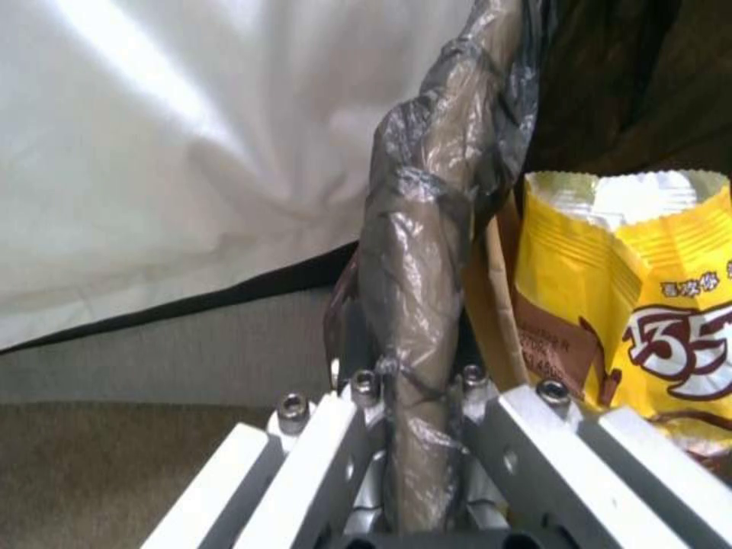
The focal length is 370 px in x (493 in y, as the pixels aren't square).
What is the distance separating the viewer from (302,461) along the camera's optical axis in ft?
0.259

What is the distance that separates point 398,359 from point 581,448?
4.4 centimetres

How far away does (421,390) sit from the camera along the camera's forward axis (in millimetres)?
98

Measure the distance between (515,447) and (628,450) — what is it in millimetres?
22

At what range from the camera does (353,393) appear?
103mm

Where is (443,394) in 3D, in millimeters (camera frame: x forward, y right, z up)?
(100, 21, -23)

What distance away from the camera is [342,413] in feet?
0.296

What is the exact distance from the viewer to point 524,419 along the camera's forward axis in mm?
82

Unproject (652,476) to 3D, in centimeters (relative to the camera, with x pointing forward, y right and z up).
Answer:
(7.0, 5.5, -2.8)

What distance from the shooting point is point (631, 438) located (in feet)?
0.255

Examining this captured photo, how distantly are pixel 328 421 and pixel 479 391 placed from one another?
0.139 ft

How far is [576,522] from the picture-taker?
0.220 ft

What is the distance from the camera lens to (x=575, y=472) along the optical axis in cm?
7.0

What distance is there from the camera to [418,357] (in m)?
0.099

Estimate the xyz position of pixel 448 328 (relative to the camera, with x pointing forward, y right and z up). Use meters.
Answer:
(0.100, 0.023, -0.010)
